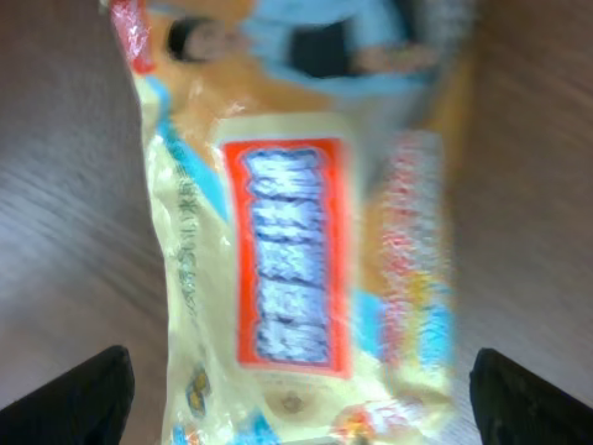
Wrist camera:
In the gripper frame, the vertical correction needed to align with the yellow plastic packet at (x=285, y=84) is 58 mm up.
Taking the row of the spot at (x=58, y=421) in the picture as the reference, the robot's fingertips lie above it.
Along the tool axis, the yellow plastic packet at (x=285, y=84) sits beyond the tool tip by 57 mm.
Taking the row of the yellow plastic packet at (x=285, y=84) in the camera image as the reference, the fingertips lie below it.
